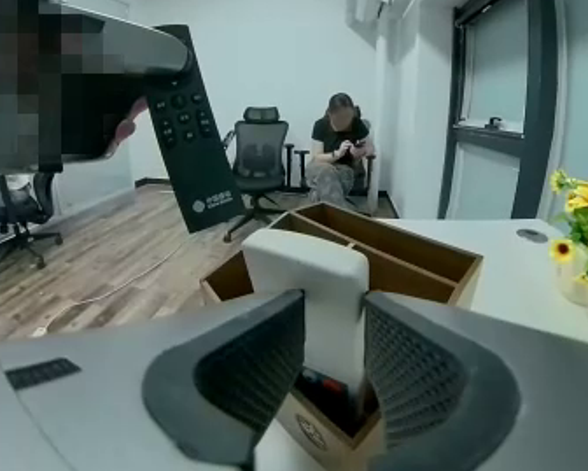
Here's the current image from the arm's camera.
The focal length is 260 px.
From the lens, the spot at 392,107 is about 223.5 centimeters away.
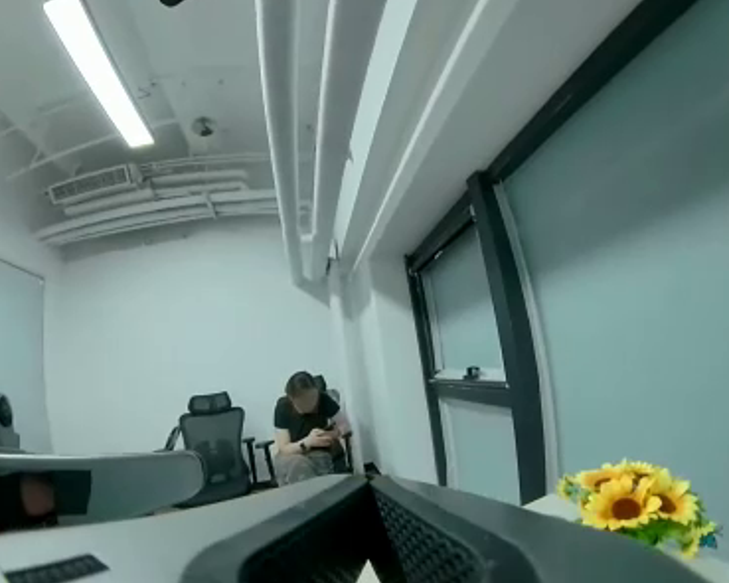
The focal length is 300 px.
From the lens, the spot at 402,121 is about 114.2 centimeters away.
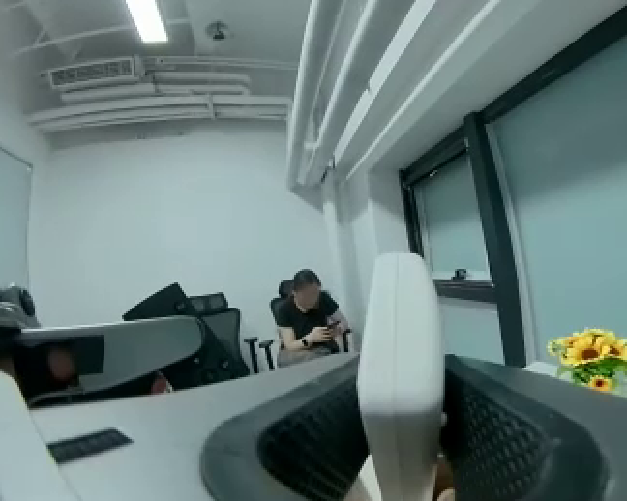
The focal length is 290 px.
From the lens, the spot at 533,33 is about 58.0 centimeters away.
